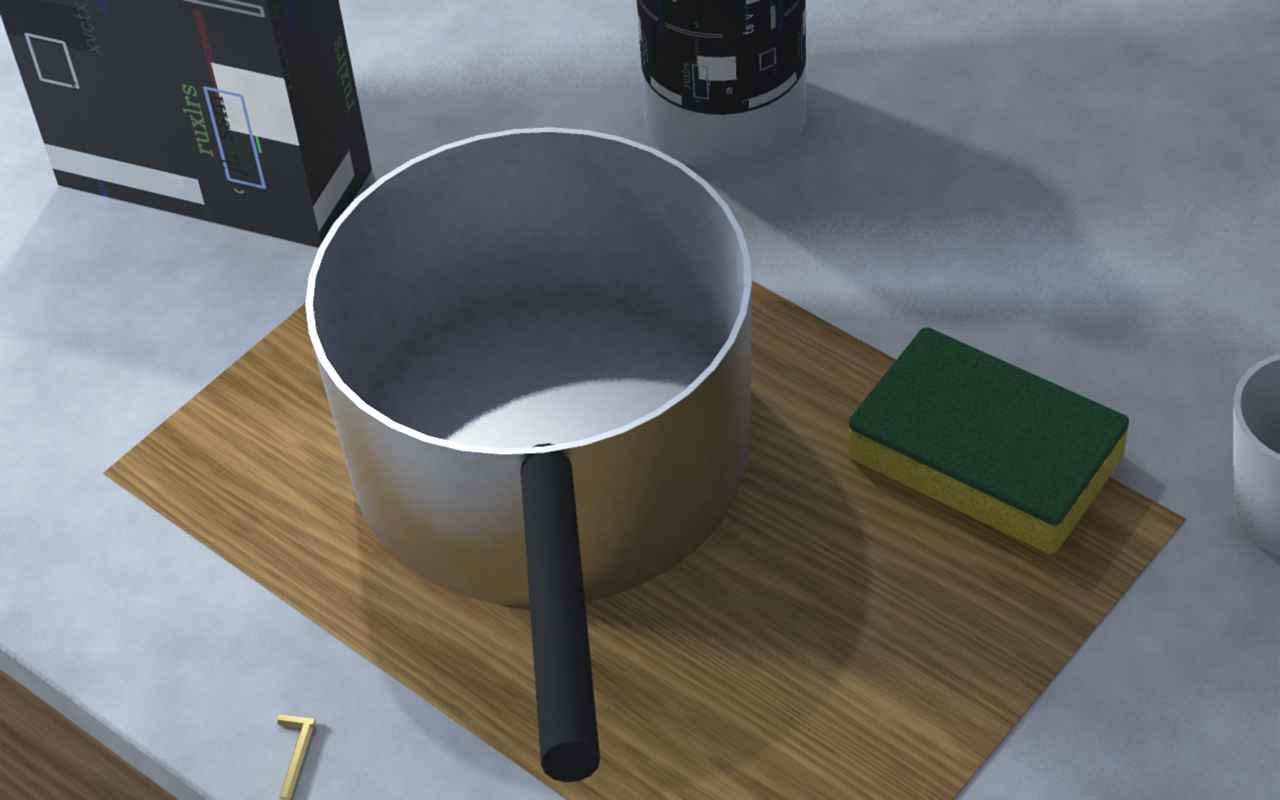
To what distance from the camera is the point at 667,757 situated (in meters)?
1.02

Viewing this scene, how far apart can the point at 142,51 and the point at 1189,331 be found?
538mm

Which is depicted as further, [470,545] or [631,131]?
[631,131]

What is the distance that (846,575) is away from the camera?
1083 mm

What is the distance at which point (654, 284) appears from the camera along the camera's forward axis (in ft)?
3.85

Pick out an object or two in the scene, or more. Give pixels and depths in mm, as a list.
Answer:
- sponge (988, 439): 1094 mm

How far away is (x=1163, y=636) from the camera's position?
1053 mm

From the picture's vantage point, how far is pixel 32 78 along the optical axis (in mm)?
1220

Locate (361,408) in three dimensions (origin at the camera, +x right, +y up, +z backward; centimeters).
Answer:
(-12.0, -0.4, -101.3)

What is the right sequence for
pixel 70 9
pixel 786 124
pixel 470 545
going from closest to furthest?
pixel 470 545 < pixel 70 9 < pixel 786 124

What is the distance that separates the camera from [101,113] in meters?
1.22

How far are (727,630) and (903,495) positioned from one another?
112 millimetres

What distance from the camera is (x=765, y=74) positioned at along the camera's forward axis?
121.7 cm

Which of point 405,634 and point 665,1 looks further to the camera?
point 665,1

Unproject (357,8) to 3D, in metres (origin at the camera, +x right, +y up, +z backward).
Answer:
(-0.163, 0.227, -1.365)

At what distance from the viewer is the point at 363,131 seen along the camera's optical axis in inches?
49.33

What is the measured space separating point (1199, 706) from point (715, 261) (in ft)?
0.99

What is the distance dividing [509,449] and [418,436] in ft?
0.13
